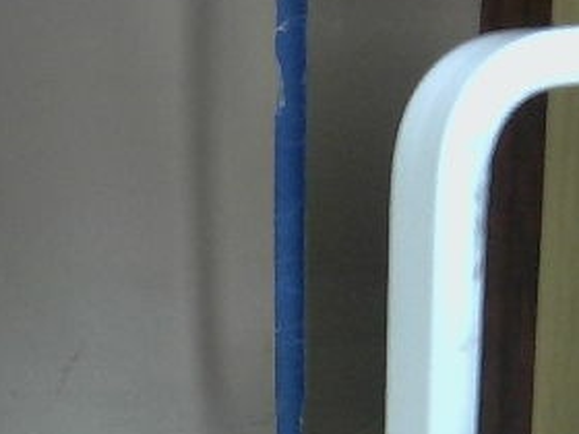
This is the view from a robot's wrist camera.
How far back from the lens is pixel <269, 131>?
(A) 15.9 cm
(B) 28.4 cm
(B) 28.4 cm
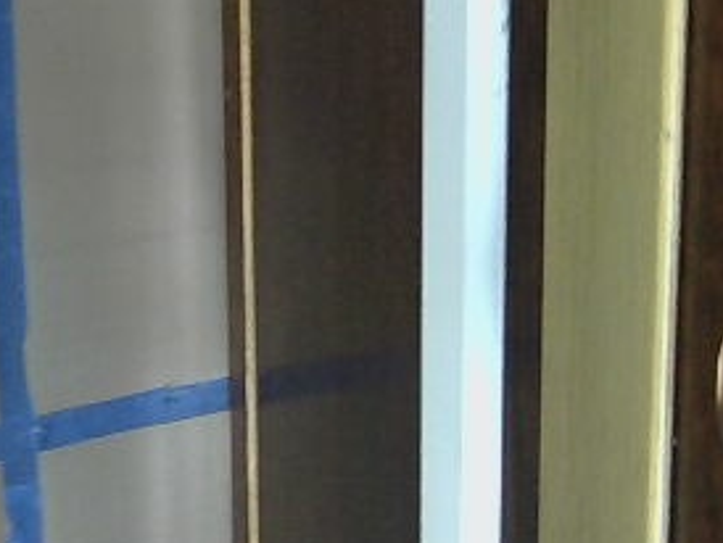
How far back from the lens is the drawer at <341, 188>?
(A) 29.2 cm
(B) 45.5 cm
(A) 29.2 cm
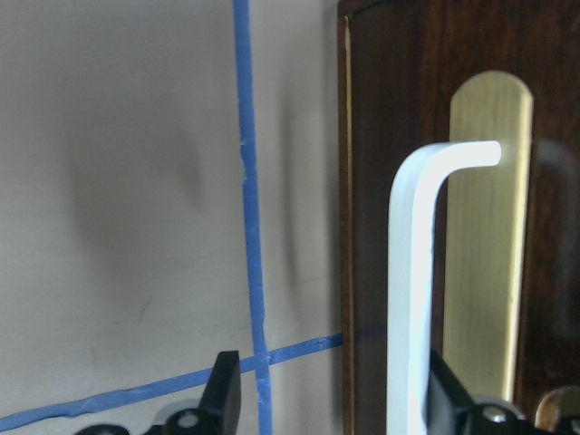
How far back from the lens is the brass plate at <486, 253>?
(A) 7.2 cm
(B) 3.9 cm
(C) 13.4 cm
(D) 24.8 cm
(C) 13.4 cm
